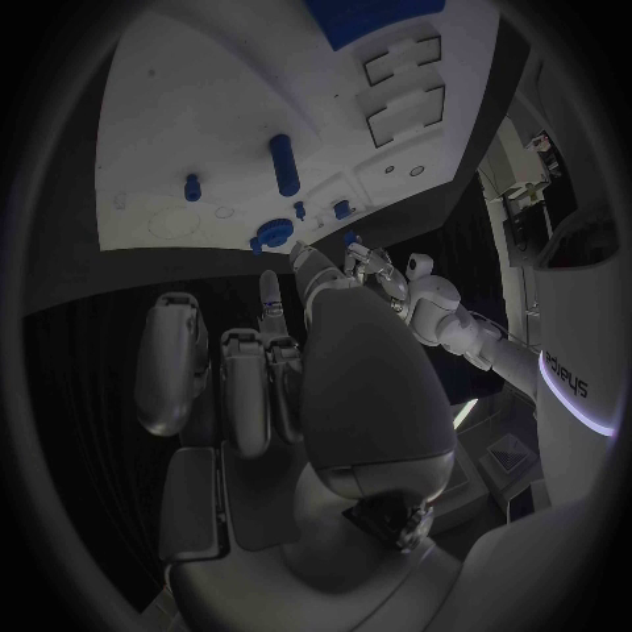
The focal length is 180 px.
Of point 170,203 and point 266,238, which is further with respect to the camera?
point 266,238

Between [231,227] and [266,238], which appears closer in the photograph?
[231,227]

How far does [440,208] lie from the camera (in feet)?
1.273

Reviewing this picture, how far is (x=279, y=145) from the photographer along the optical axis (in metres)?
0.110

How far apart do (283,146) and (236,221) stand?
142 millimetres

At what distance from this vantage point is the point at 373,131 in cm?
11.2

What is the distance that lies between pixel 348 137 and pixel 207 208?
167mm

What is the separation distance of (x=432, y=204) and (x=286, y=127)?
425mm

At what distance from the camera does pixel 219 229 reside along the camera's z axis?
8.87 inches

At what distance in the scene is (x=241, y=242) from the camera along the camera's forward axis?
296 mm

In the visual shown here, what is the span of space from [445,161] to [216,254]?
409 millimetres

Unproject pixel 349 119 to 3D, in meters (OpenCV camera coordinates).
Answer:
(0.034, -0.140, 0.119)

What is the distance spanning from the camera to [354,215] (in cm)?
32.1

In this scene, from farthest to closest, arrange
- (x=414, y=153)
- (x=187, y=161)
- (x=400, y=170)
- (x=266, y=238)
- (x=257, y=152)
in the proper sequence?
(x=266, y=238)
(x=400, y=170)
(x=414, y=153)
(x=257, y=152)
(x=187, y=161)

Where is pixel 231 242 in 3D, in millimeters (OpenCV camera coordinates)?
(-138, -100, 278)

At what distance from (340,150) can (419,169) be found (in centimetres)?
13.3

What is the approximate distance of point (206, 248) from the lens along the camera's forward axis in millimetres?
262

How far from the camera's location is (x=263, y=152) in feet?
0.389

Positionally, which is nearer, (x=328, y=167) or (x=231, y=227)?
(x=328, y=167)

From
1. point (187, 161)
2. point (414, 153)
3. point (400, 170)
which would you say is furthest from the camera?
point (400, 170)

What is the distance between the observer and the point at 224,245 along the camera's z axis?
0.921ft

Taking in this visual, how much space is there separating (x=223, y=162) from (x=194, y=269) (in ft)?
0.897

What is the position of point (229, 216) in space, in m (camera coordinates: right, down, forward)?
(-0.108, -0.105, 0.208)
